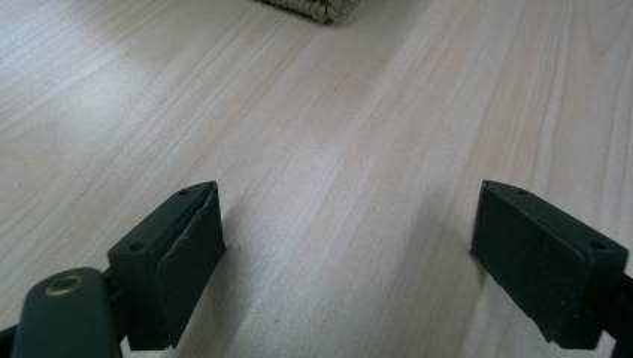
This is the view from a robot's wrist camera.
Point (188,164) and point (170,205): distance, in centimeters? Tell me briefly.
The real-world distance between point (188,164) and point (170,205) is approximately 4 centimeters.

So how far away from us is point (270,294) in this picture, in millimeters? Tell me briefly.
The distance between the lens and point (270,294) is 96 millimeters.

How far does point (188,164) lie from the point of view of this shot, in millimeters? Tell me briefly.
The camera is separated from point (188,164) by 117 millimeters.

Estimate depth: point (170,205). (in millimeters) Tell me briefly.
Looking through the camera, point (170,205) is about 76 millimeters away.

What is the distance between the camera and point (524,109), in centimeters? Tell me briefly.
Seen from the camera, point (524,109) lies at a depth of 13 centimeters.

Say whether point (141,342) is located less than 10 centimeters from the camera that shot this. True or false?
true

